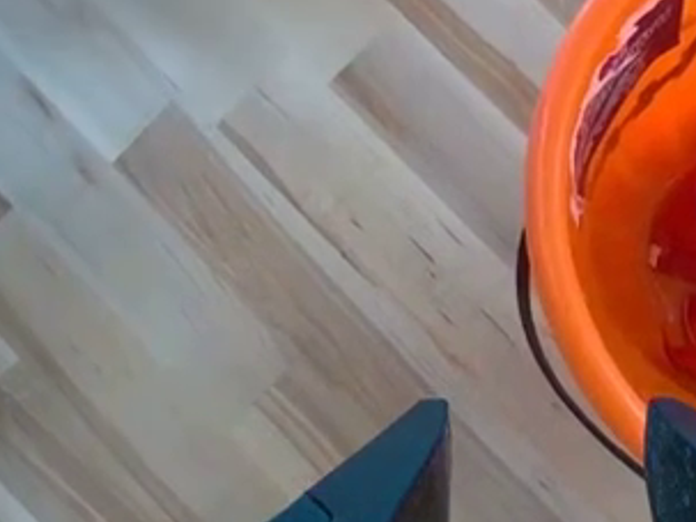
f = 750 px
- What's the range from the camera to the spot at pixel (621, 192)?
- approx. 27.7 centimetres
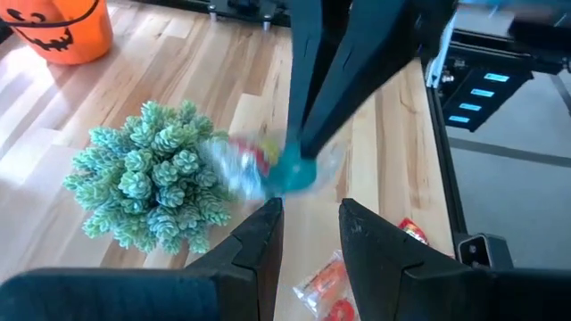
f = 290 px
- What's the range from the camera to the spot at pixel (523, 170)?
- approx. 146.8 centimetres
